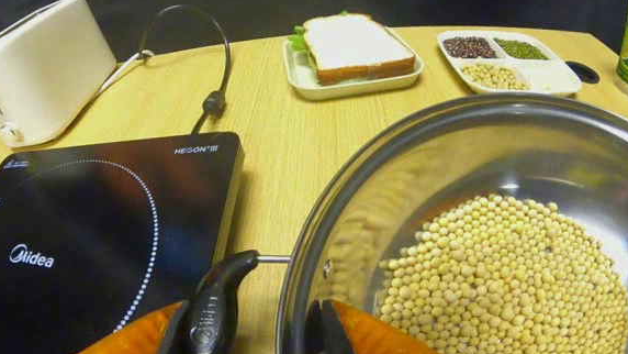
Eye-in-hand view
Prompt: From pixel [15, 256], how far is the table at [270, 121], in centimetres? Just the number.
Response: 25.1

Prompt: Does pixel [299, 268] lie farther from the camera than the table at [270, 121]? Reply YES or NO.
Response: NO

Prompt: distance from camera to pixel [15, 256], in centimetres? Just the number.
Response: 15.9

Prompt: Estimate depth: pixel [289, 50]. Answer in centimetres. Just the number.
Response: 40.0

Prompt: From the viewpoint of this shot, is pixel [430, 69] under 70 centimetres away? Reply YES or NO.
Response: YES

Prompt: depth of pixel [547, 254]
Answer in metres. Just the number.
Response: 0.184

